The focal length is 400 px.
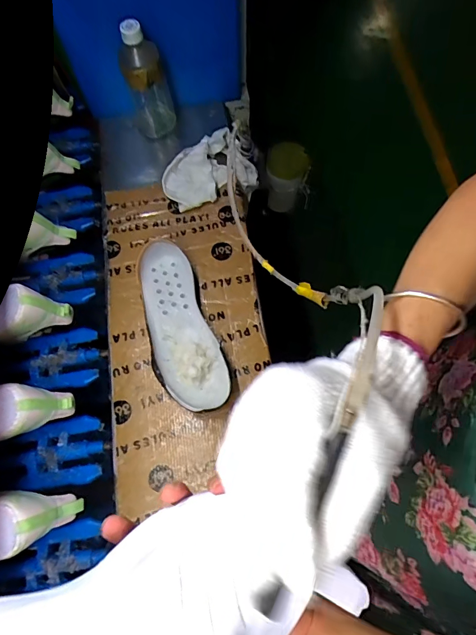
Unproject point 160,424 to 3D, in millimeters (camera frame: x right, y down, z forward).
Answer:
(-107, 148, 555)

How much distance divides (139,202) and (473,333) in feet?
1.691

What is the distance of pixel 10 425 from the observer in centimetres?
49.2

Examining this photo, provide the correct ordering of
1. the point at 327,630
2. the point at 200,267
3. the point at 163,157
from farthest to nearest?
1. the point at 163,157
2. the point at 200,267
3. the point at 327,630

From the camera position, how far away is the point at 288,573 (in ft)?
0.611

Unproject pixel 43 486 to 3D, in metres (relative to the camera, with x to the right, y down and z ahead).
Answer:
(-0.271, 0.235, 0.558)

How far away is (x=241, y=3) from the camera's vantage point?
1.892ft

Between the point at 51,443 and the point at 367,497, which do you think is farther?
the point at 51,443

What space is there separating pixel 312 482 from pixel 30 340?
572 millimetres

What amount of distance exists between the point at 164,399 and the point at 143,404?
0.029 metres

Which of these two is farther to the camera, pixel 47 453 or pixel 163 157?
pixel 163 157

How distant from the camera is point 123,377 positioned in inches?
22.60

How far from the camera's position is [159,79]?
60.4cm

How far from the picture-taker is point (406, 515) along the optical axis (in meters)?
0.347

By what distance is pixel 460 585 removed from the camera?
301mm

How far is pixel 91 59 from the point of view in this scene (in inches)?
24.72

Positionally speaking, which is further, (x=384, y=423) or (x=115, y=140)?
(x=115, y=140)

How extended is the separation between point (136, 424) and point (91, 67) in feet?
1.815

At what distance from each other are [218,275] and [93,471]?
339 millimetres

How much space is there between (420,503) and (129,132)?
26.81 inches

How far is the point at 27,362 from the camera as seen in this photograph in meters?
0.614

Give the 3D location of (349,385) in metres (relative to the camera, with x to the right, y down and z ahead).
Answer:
(0.058, 0.036, 0.210)

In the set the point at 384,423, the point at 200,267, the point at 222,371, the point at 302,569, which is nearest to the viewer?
the point at 302,569
